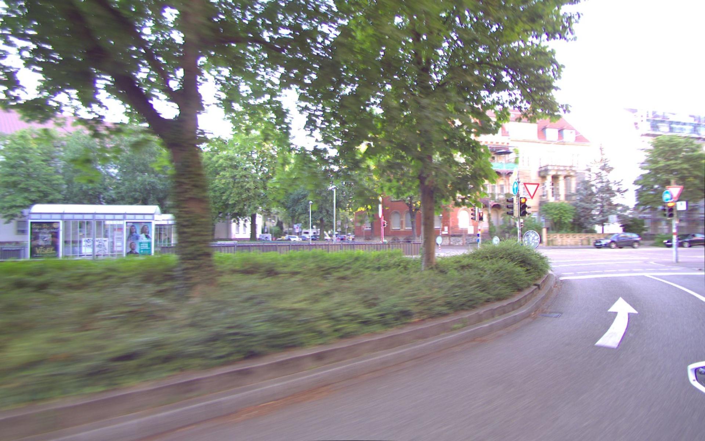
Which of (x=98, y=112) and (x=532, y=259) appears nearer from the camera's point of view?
(x=98, y=112)

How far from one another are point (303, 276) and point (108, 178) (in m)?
36.9

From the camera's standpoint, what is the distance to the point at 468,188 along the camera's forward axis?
885cm

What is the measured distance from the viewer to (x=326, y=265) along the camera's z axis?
8859 millimetres

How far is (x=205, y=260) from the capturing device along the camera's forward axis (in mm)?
5863

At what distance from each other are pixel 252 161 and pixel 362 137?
3379 cm

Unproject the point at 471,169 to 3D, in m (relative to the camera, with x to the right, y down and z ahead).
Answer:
(3.06, -1.35, 9.52)

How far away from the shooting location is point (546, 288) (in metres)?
10.0

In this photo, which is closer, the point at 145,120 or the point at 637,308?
the point at 145,120

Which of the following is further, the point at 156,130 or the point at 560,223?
the point at 560,223

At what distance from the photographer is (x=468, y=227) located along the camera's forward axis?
45.0m

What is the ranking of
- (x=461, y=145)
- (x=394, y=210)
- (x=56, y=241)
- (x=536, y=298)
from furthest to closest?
(x=394, y=210) > (x=56, y=241) > (x=461, y=145) > (x=536, y=298)

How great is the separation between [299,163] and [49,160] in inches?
1898

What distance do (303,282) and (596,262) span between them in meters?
16.0

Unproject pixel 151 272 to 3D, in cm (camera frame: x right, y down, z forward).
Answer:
(-379, 87, 672)

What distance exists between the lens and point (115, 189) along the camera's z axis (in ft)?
116

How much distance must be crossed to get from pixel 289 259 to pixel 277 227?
235 ft

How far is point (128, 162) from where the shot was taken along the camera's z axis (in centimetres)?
4099

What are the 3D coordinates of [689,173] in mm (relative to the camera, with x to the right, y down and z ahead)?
(38973, -5540, 42097)

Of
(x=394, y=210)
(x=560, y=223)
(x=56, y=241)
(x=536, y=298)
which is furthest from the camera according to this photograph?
(x=394, y=210)

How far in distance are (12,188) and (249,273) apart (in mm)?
39130

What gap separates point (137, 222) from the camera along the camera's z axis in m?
17.9

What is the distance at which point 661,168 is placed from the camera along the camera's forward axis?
4147 cm
